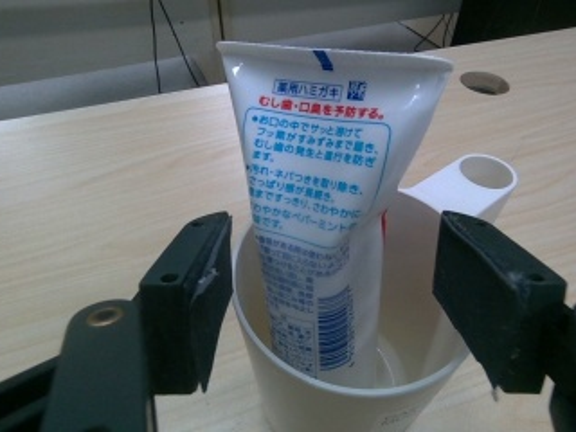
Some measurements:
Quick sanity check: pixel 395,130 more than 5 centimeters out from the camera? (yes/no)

yes

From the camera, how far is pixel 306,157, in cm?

10.1 centimeters

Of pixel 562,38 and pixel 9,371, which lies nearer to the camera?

pixel 9,371

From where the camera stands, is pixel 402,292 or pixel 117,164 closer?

pixel 402,292

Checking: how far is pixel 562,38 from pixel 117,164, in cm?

54.2 centimeters

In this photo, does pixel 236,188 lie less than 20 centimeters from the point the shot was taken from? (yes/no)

no

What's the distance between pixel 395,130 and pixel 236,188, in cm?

20.0 centimeters

